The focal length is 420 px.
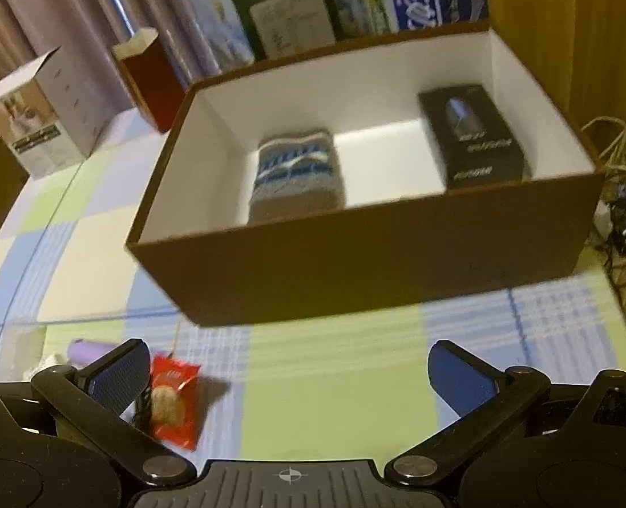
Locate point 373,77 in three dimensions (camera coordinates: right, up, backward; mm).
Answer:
(68, 192, -437)

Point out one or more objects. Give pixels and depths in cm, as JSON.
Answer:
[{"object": "small black box", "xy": [474, 138], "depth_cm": 37.3}, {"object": "open brown box", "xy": [371, 256], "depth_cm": 29.4}, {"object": "red snack packet", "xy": [174, 403], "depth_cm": 30.4}]

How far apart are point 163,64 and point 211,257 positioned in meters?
0.415

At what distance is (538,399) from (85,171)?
715 millimetres

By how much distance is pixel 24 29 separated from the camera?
3.890 feet

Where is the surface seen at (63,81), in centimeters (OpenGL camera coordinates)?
(-42.0, 29.1, -59.2)

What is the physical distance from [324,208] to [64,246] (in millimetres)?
372

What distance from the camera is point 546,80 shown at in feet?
2.238

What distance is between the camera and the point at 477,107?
1.312 feet

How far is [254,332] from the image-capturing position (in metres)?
0.367

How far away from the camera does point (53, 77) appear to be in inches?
22.21

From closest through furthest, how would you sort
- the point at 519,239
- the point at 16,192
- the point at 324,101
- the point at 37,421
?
1. the point at 37,421
2. the point at 519,239
3. the point at 324,101
4. the point at 16,192

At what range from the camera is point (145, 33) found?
1.874 ft

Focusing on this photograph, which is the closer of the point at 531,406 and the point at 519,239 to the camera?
the point at 531,406

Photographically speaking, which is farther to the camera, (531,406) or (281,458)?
(281,458)

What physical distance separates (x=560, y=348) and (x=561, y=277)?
0.211 ft

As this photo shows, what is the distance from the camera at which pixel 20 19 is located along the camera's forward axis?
45.33 inches

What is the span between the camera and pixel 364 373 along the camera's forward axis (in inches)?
12.53
